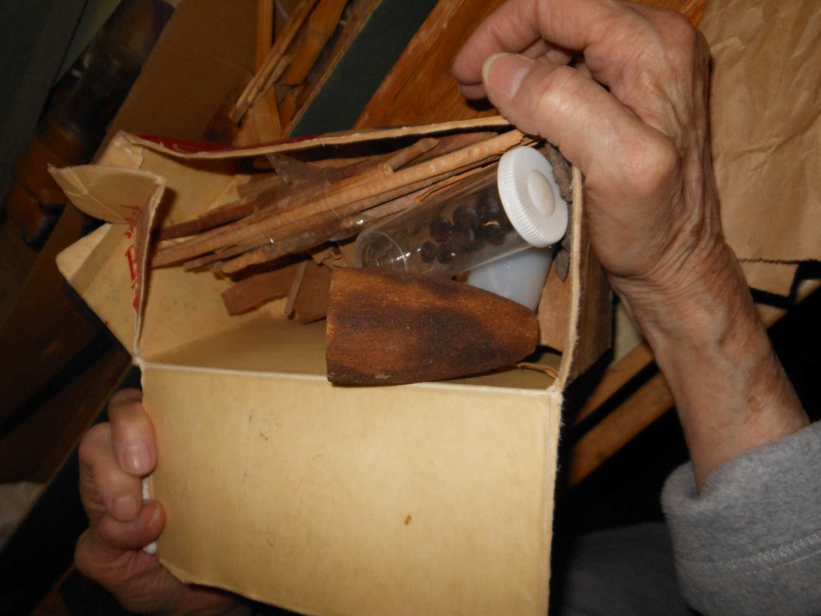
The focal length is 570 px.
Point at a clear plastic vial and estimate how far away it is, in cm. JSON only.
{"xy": [473, 221], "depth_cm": 28.4}
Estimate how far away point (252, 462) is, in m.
0.271
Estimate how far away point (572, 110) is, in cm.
21.0
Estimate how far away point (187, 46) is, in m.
0.422
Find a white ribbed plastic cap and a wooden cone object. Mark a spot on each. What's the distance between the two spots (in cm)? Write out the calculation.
White ribbed plastic cap: at (532, 196), depth ≈ 22.9 cm
Wooden cone object: at (418, 328), depth ≈ 22.7 cm
Offset across the image ≈ 7.0 cm
Depth offset = 22.9 - 22.7 = 0.2 cm
Distance = √(offset across the image² + depth offset²) = √(7.0² + 0.2²) = 7.0 cm
